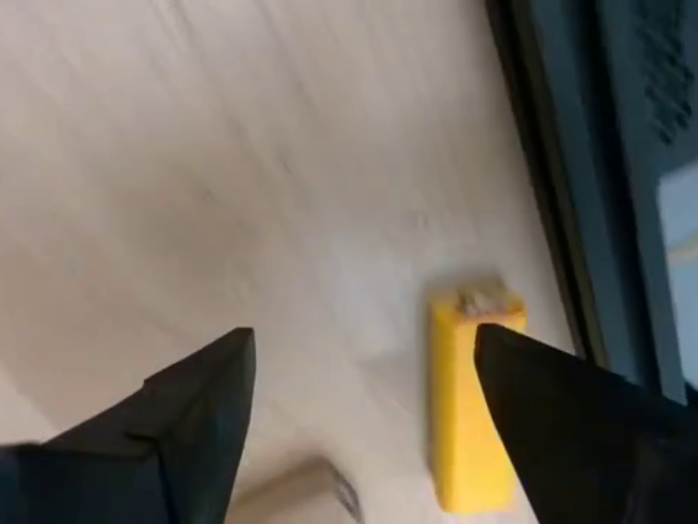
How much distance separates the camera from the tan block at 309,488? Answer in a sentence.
The range from the camera to the tan block at 309,488 is 157 millimetres.
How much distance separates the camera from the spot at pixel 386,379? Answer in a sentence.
The range from the camera to the spot at pixel 386,379 is 142 millimetres.
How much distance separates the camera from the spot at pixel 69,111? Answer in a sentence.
The range from the camera to the spot at pixel 69,111 is 101 millimetres.
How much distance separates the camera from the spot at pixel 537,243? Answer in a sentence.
The range from the camera to the spot at pixel 537,243 is 129 millimetres.
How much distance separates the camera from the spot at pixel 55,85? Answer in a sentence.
The range from the camera to the spot at pixel 55,85 is 99 millimetres.
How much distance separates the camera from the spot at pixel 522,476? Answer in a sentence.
The range from the camera to the spot at pixel 522,476 is 85 millimetres.
